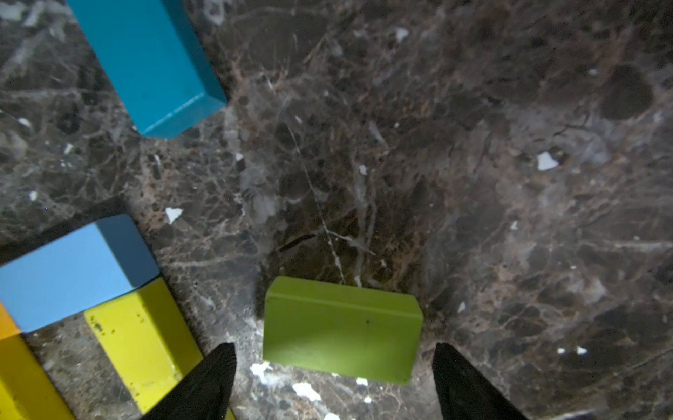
Lining my fingers up with the lime-green block takes a sideways move of 0.1 inches to the right.
